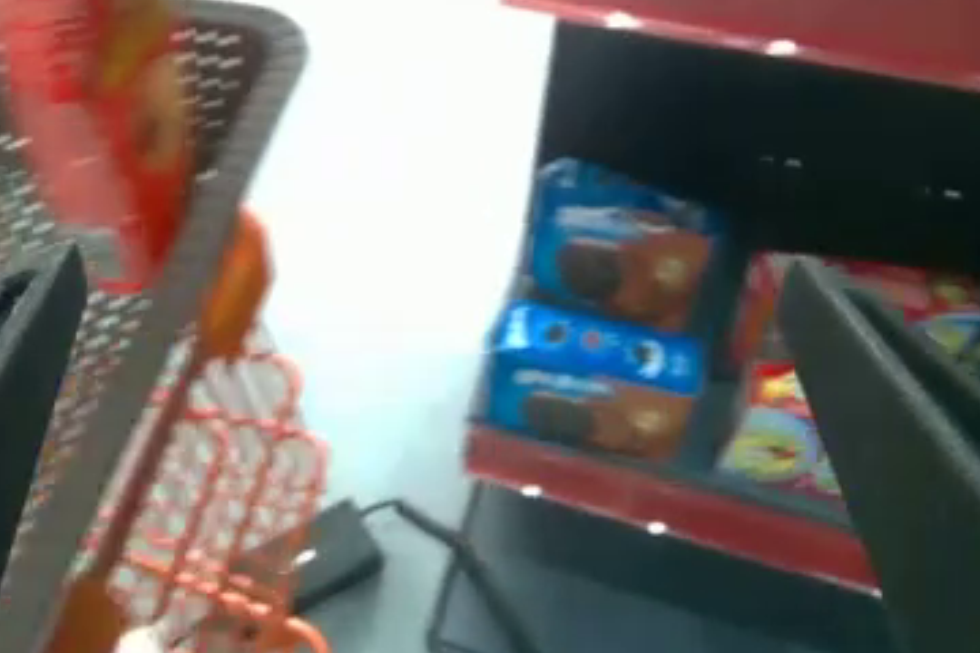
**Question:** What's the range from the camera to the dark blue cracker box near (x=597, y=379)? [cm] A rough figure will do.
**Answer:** 51

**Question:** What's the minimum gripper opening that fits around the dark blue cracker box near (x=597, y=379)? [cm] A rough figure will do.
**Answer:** 11

